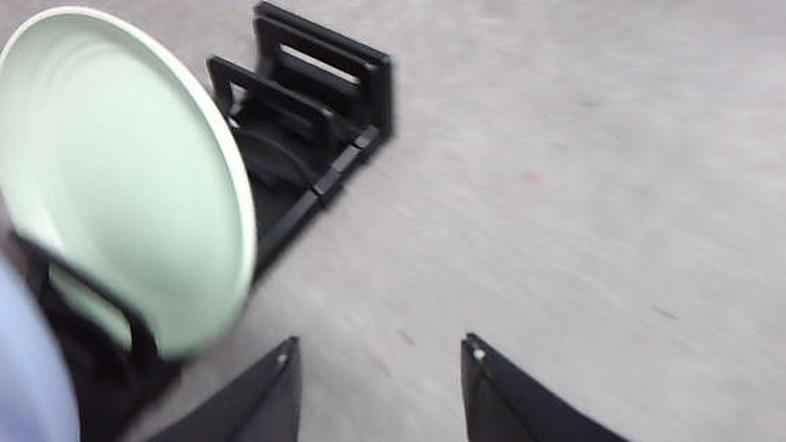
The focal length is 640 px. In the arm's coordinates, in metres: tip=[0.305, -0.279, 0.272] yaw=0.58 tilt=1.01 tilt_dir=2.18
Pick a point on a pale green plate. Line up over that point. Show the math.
Pale green plate: pixel (121, 170)
Where the gripper would land: below the picture
Gap right in the picture ≈ -0.158 m
Gap up in the picture ≈ 0.195 m
Picture right, in the arm's axes = (cos(yaw), sin(yaw)) = (cos(0.58), sin(0.58)) = (0.836, 0.548)
Picture up, in the arm's axes = (-sin(yaw), cos(yaw)) = (-0.548, 0.836)
Move = gap right × picture right + gap up × picture up = -0.158 × (0.836, 0.548) + 0.195 × (-0.548, 0.836) = (-0.239, 0.076) m
Target = tip + move = (0.305, -0.279) + (-0.239, 0.076) = (0.066, -0.203) m
Length of the move = √((-0.239)² + 0.076²) = 0.251 m
Already lined up (within 0.02 m)? 0.251 ≥ 0.02, so no
